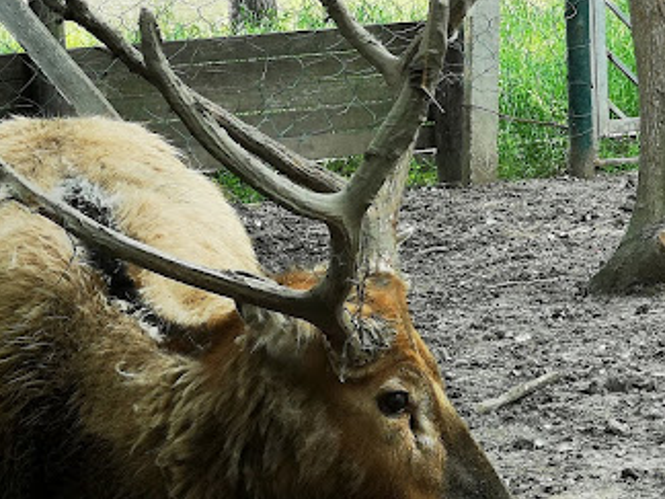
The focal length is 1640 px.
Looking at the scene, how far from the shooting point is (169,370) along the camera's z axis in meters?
3.42

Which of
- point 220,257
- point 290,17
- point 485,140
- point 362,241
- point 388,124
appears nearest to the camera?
point 388,124

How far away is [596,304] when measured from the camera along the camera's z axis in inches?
269

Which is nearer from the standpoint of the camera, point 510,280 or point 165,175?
point 165,175

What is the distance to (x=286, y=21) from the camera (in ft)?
36.8

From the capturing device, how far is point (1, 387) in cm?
365

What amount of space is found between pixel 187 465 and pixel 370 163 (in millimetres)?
768

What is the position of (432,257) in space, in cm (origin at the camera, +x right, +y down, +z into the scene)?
(47, 4, 777)

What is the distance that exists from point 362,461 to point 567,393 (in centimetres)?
272

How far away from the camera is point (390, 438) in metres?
3.26

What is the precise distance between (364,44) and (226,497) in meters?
1.11

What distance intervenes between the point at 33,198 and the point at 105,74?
210 inches

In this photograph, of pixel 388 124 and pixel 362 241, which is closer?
pixel 388 124

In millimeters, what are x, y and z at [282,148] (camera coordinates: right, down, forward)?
(-113, -226, 3689)

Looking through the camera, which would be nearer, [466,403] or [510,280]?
[466,403]

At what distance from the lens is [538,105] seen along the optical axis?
9.77 m

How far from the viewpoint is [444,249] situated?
7.90m

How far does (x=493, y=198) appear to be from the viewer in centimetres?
884

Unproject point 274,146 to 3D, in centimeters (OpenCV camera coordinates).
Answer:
(-13, -23, 364)

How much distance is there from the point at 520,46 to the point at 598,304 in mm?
4150

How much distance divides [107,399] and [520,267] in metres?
4.25

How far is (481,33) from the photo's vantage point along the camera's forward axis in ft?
28.8

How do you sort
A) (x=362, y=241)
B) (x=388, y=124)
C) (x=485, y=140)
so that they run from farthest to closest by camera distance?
1. (x=485, y=140)
2. (x=362, y=241)
3. (x=388, y=124)
